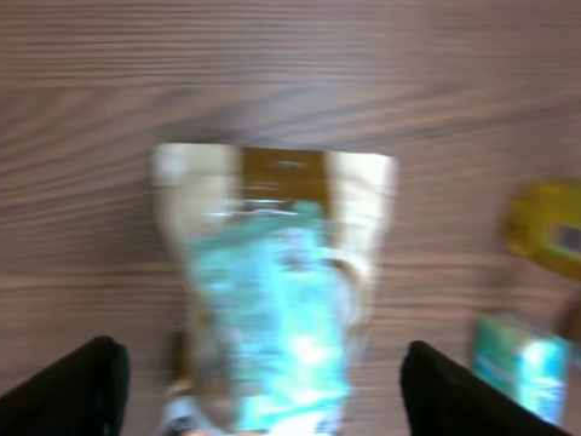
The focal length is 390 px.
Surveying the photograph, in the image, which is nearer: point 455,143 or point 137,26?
point 137,26

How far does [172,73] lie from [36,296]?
182mm

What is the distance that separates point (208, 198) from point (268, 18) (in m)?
0.125

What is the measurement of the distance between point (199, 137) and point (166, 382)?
0.181 meters

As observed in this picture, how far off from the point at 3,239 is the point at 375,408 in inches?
11.92

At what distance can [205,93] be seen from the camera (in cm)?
26.0

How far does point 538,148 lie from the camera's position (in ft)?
0.981

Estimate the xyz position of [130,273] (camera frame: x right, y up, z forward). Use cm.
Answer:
(-11.4, -3.9, 27.0)

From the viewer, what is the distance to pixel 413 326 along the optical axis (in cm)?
30.7

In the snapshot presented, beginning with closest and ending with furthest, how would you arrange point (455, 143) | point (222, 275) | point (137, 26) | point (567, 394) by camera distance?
point (222, 275) < point (137, 26) < point (455, 143) < point (567, 394)

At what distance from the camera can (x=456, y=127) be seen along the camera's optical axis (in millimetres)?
288

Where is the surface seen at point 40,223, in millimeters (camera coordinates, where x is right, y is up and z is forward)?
(-172, -4, 257)

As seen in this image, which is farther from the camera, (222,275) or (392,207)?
(392,207)

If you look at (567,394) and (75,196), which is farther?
(567,394)

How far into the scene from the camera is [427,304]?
1.002 ft

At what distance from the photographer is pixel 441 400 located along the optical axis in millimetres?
82

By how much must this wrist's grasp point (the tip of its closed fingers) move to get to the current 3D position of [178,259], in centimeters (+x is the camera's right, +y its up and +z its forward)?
(-7.1, 0.4, 17.9)

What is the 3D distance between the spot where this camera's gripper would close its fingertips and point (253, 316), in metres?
0.140

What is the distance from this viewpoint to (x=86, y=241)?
263 millimetres

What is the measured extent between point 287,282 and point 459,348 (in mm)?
167

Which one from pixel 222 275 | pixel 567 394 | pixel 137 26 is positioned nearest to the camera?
pixel 222 275

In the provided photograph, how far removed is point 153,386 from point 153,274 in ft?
0.285

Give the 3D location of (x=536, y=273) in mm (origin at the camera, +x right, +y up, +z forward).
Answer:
(188, -42, 314)

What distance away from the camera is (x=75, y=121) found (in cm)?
25.1

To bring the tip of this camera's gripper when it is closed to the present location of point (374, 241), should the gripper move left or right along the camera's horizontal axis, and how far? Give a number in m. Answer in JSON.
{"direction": "right", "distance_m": 0.069}

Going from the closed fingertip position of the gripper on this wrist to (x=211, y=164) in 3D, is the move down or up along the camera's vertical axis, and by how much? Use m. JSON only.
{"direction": "up", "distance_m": 0.069}

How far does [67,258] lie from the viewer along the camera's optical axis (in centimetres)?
26.3
